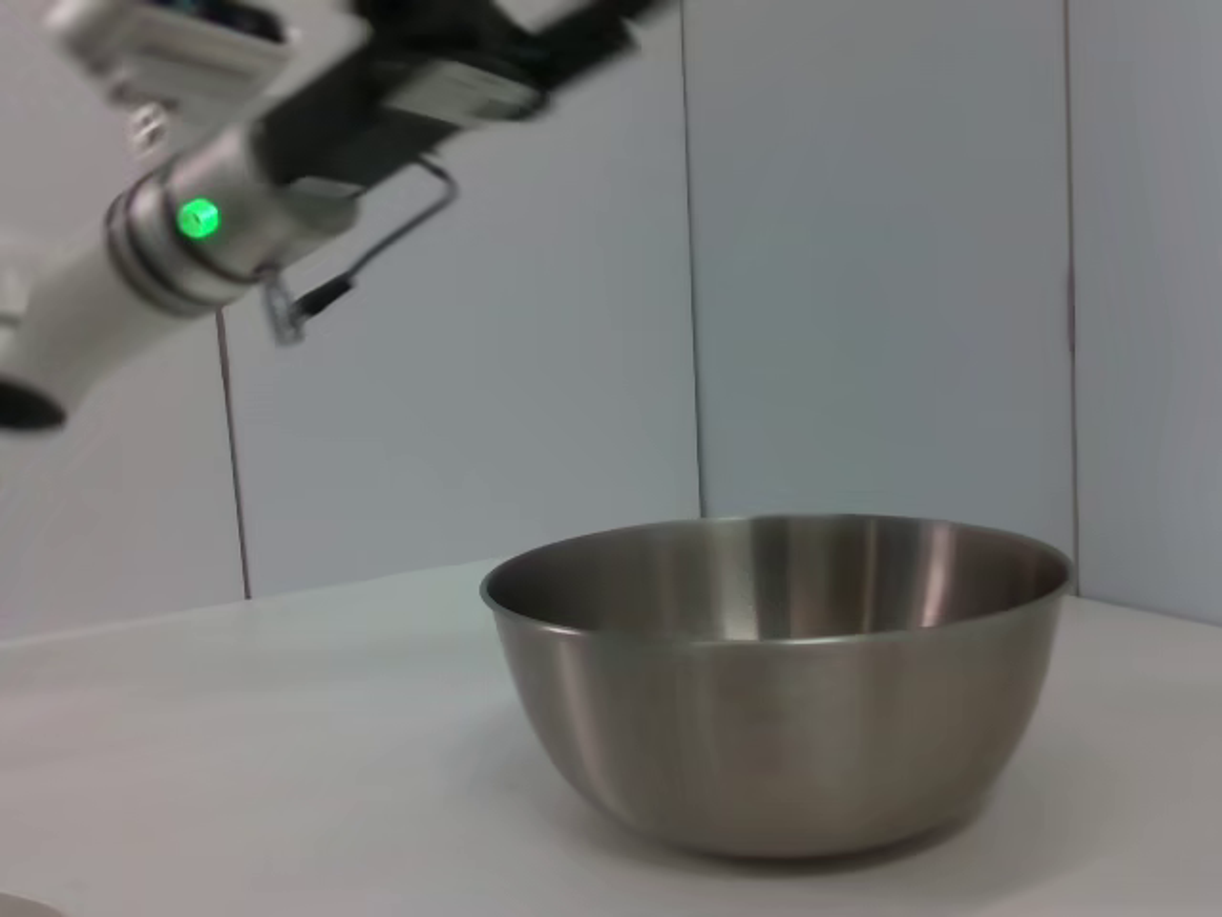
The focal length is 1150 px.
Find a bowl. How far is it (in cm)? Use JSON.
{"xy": [783, 669], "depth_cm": 35.1}
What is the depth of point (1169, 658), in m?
0.599
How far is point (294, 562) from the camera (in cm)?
87.2
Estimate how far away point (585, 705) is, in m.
0.383
